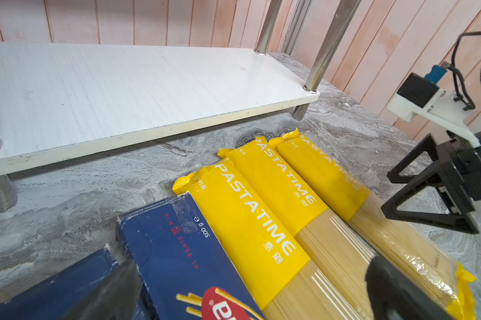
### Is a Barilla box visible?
Yes.

